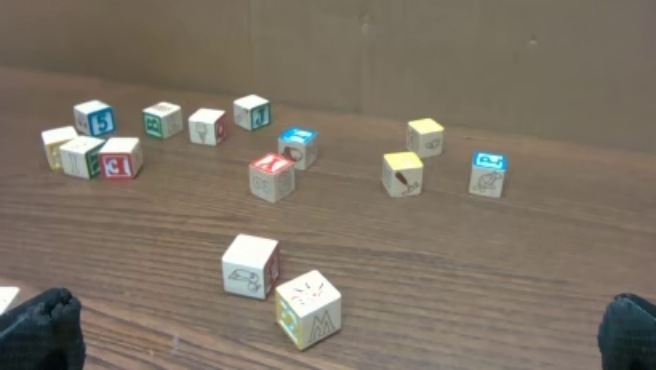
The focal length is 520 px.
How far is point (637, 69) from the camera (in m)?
0.542
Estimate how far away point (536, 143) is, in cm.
58.9
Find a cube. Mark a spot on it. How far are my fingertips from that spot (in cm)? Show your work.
Where the fingertips would meet: at (352, 318), depth ≈ 9.5 cm
Cube: at (311, 321), depth ≈ 31.2 cm
Ahead = object depth − fingertip depth = 31.2 − 9.5 = 21.7 cm
Right of the fingertips ≈ -2.5 cm
Down from the fingertips ≈ 8.1 cm
Total distance = √(ahead² + right² + down²) = √(21.7² + (-2.5)² + 8.1²) = 23.3 cm
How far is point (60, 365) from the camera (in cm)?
8.6
